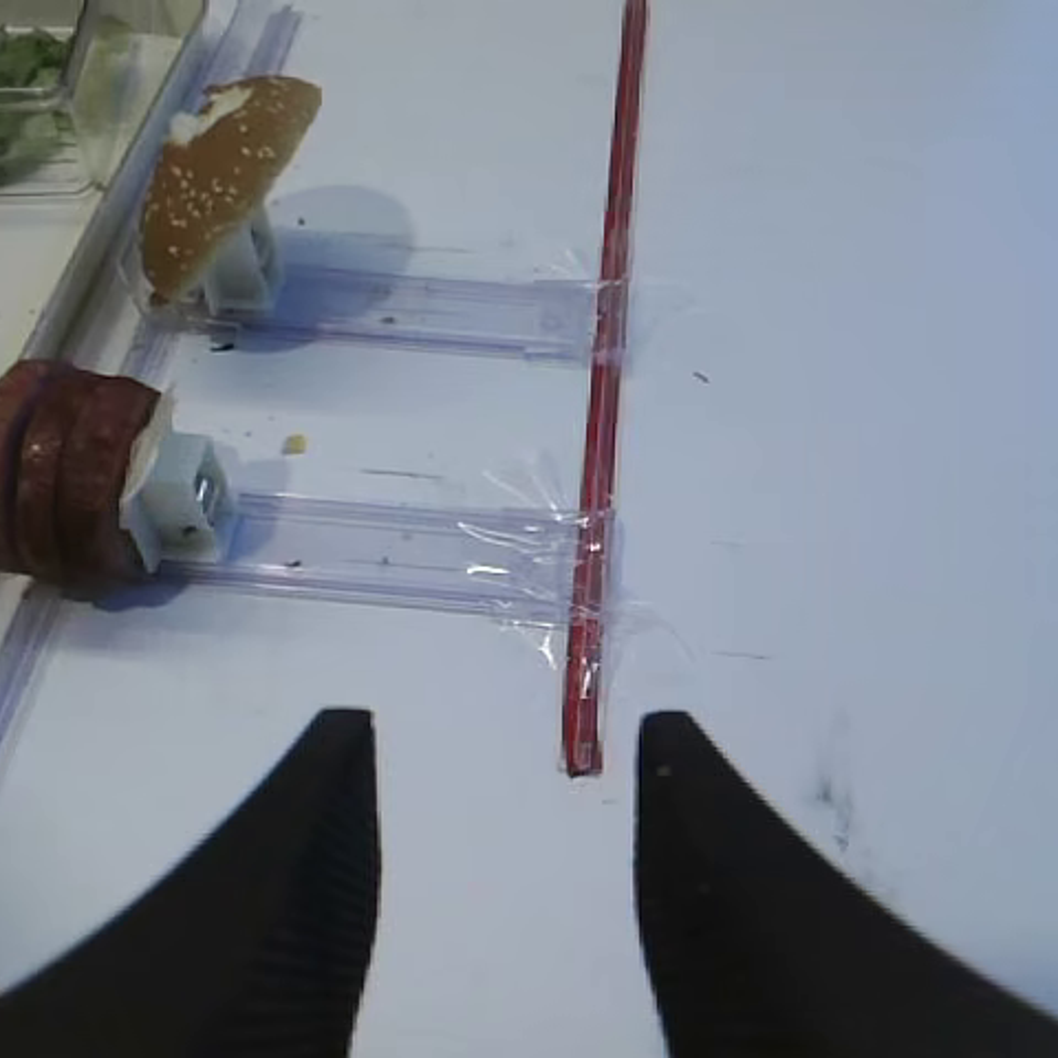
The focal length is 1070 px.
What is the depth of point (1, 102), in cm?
41.5
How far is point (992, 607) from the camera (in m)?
0.331
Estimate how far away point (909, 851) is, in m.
0.288
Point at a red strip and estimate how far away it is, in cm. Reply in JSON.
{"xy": [602, 400], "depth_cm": 38.1}
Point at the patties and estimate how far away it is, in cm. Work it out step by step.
Location: (58, 474)
Edge pixels: (47, 583), (70, 364)
Span in pixels = √((70 − 47)² + (583 − 364)²) = 220 px
Actual span ≈ 6.3 cm
Depth = focal length × actual span ÷ span in pixels = 1070 × 6.3 ÷ 220 = 30.6 cm
